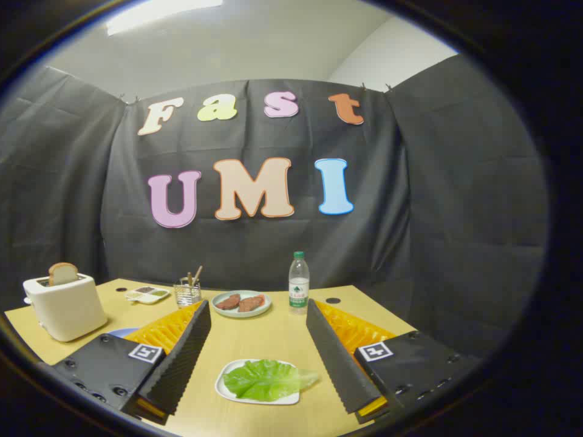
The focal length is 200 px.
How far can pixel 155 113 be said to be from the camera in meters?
0.945

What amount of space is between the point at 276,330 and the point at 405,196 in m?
0.986

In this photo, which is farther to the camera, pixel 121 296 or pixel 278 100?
pixel 278 100

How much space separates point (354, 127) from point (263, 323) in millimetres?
1229

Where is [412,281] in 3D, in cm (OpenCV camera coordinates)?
(70.4, 39.5, 92.8)

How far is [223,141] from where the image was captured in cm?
97.5

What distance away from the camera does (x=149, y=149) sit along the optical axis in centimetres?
92.3

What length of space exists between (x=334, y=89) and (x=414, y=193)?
932 mm

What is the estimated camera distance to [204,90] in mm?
1000

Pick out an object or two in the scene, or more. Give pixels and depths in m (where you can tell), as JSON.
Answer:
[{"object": "bread slice", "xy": [62, 273]}, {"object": "table", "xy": [265, 337], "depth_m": 0.447}, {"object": "white tray", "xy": [223, 385]}]

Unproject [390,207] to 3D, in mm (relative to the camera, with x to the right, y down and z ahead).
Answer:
(536, -73, 985)

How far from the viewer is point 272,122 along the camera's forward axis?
1014 mm

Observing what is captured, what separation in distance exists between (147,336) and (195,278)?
681 millimetres

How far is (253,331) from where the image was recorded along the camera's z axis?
476mm

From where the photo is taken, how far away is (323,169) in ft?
3.312

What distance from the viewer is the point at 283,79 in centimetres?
105.9

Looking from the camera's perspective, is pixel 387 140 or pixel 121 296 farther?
pixel 387 140

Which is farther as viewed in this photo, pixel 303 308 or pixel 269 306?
pixel 269 306
